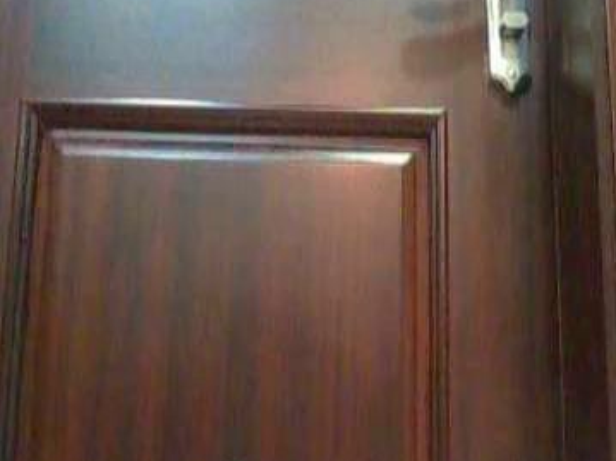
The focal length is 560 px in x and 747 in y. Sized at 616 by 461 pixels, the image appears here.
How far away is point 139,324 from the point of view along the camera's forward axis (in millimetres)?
547

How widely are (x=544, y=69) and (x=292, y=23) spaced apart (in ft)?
0.865

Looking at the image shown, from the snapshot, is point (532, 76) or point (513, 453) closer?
point (513, 453)

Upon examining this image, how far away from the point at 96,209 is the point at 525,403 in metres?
0.443

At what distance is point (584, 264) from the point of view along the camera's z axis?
47.6cm

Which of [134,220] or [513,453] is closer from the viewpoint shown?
[513,453]

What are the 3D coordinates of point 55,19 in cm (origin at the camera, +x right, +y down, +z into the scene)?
(-25.6, -16.0, 60.5)

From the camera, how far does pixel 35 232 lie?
22.26 inches

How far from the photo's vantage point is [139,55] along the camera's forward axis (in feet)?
1.953

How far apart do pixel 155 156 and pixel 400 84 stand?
25.4 centimetres

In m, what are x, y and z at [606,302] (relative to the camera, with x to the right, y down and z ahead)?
(0.245, 0.044, 0.437)

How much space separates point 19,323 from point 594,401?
0.528 m

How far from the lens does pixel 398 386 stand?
0.524 meters

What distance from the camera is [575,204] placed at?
1.650 feet

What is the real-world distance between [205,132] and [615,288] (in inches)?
15.62

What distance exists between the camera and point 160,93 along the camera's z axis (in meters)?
0.587

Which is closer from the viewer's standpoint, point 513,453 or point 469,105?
point 513,453

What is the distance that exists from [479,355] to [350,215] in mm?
163

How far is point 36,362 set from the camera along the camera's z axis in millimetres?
543

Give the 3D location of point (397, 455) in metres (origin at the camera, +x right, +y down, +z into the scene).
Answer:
(0.085, 0.160, 0.512)

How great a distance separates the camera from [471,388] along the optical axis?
1.703ft
